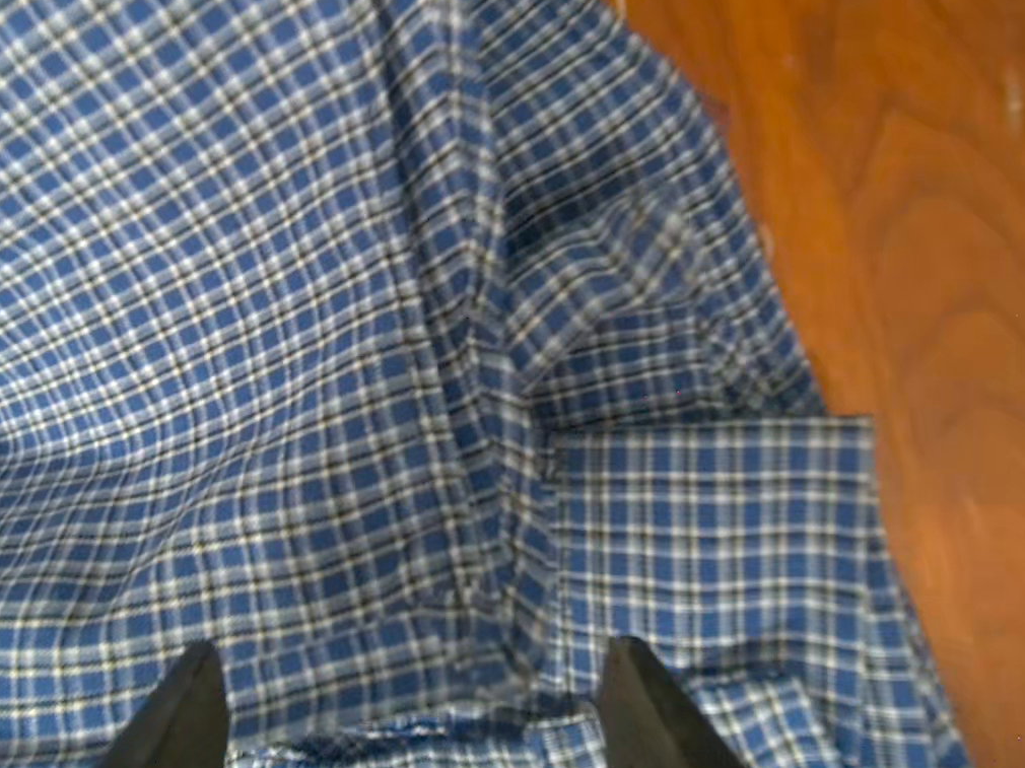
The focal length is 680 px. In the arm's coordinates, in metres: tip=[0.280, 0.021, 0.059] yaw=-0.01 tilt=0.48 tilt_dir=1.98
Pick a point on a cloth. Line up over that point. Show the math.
Cloth: at (112, 223)
Spot straight below the gripper: (467, 547)
Offset right in the image ≈ -0.062 m
Offset up in the image ≈ 0.061 m
Image right, in the arm's axes = (cos(yaw), sin(yaw)) = (cos(-0.01), sin(-0.01)) = (1.000, -0.010)
Image up, in the arm's axes = (-sin(yaw), cos(yaw)) = (0.010, 1.000)
Move = offset right · image right + offset up · image up = -0.062 · (1.000, -0.010) + 0.061 · (0.010, 1.000) = (-0.061, 0.062) m
Target = tip + move = (0.280, 0.021) + (-0.061, 0.062) = (0.219, 0.083) m
Length of the move = √((-0.061)² + 0.062²) = 0.087 m
Already lined up (within 0.02 m)? 0.087 ≥ 0.02, so no
